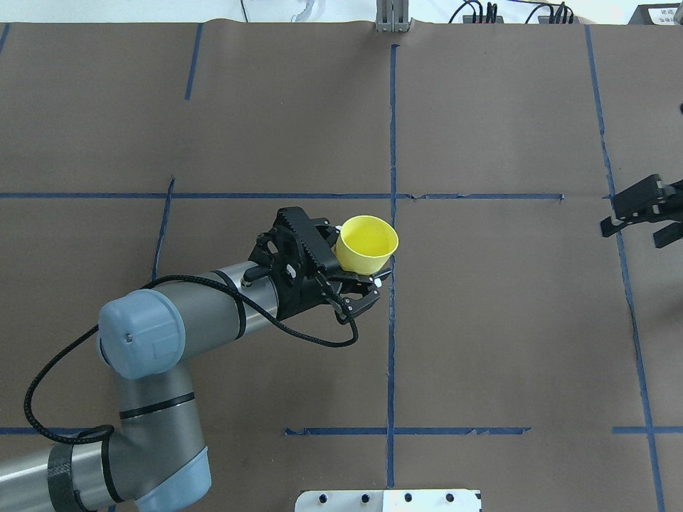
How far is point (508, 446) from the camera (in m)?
0.752
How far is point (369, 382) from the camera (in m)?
0.783
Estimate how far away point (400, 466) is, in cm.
73.7
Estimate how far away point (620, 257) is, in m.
0.858
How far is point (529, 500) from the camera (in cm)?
72.3
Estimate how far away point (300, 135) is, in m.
0.941
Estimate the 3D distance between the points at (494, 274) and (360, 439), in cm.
34.5
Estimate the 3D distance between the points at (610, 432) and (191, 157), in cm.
85.9
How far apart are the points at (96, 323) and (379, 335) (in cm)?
46.4
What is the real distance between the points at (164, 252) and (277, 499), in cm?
44.6
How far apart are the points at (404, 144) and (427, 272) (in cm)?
25.6
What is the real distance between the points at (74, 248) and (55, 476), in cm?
49.5
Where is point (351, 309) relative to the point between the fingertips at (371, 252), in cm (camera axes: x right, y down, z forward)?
-1.8, 6.7, -9.0
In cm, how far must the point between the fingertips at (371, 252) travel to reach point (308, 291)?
14.3
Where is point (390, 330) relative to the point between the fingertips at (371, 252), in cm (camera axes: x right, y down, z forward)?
2.2, 12.5, 13.5
